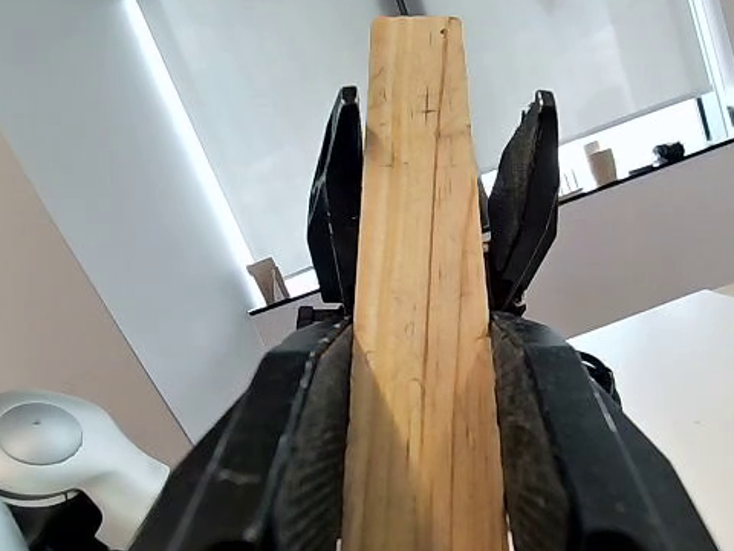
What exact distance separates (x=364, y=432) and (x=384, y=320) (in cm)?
2.4

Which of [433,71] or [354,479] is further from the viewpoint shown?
[433,71]

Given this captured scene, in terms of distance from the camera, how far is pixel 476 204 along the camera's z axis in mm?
114

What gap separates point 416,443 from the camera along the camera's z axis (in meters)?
0.086

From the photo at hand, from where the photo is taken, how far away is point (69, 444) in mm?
302

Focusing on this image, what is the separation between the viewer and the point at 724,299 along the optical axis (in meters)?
0.809

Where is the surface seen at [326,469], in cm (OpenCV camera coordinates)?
(-0.7, 3.1, 7.4)

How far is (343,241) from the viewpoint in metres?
0.146

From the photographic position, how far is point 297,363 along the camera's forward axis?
0.244 feet

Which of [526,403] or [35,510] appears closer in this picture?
[526,403]

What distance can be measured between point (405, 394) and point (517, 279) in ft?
0.220

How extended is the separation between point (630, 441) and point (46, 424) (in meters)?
0.345

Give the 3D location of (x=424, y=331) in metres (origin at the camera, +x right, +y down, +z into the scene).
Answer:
(0.012, 0.012, 0.097)

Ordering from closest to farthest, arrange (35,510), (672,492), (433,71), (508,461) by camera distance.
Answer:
(672,492), (508,461), (433,71), (35,510)

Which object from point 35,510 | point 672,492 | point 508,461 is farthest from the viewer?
point 35,510

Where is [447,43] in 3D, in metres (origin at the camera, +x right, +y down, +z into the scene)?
(0.023, -0.066, 0.138)

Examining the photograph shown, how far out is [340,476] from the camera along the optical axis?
0.271ft

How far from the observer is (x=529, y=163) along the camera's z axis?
14.3 cm

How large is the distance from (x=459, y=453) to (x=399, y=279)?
0.130 feet

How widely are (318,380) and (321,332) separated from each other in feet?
0.057

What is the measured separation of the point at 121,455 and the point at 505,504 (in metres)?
0.316

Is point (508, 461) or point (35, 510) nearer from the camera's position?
point (508, 461)

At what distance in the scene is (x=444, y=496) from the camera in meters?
0.082
